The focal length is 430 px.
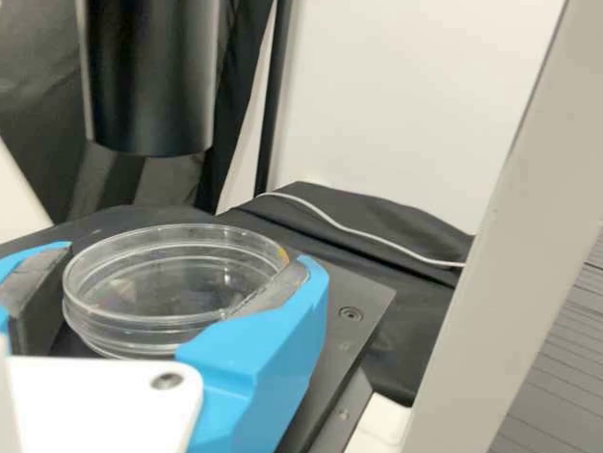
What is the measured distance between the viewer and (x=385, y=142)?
89.2 cm

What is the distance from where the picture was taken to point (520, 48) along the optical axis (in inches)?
28.90

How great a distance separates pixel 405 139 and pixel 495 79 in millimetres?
190

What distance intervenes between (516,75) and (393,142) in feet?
0.799

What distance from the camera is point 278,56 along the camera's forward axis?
3.043ft

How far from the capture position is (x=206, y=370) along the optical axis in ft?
0.237

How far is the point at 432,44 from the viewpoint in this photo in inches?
31.27

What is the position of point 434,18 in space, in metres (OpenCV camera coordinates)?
(0.238, -0.370, 0.778)

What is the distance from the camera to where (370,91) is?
873 mm

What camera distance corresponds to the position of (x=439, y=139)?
2.763 feet

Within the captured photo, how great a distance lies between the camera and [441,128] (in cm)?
83.4

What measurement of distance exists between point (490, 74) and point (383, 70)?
0.194 m

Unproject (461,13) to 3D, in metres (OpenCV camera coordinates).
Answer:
(0.278, -0.368, 0.756)

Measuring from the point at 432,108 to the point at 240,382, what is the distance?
0.839 m

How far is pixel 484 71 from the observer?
770 mm

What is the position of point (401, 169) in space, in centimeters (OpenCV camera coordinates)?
(20.6, -11.8, 89.6)

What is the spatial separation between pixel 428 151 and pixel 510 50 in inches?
8.60

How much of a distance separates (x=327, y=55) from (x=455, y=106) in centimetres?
27.5
